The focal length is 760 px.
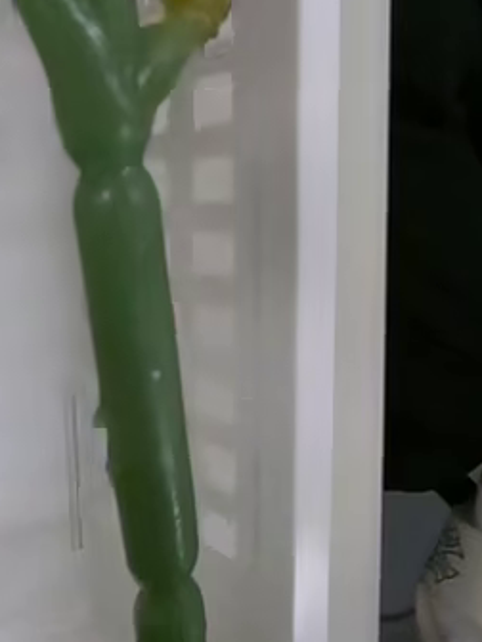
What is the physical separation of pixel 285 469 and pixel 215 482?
0.135 ft

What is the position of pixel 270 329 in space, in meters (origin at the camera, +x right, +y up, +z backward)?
(0.009, -0.003, -0.231)

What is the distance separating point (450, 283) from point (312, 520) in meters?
0.390

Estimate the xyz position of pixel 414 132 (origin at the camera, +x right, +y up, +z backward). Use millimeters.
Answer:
(118, 129, -525)

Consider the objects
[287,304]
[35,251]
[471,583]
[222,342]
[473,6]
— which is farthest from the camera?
[471,583]

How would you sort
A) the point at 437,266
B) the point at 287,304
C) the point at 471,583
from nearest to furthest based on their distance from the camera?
the point at 287,304
the point at 437,266
the point at 471,583

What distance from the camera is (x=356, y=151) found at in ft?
0.779

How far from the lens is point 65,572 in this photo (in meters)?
0.301

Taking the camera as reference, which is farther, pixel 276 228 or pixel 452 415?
pixel 452 415

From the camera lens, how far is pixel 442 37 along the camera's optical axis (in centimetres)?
51.4

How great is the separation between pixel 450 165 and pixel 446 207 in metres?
0.030

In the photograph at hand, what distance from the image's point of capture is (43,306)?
0.283 metres

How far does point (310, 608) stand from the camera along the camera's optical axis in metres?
0.240

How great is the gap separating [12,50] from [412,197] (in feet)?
1.119

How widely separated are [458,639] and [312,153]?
746 millimetres

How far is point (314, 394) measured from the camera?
228 mm

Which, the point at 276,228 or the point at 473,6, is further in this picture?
the point at 473,6

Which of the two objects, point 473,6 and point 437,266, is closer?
point 473,6

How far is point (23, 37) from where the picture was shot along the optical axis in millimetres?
268

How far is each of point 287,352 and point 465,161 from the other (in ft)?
1.241

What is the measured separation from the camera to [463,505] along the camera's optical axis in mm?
812

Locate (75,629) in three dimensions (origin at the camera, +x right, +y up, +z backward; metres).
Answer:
(-0.068, -0.128, -0.303)

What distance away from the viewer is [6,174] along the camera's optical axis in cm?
26.9
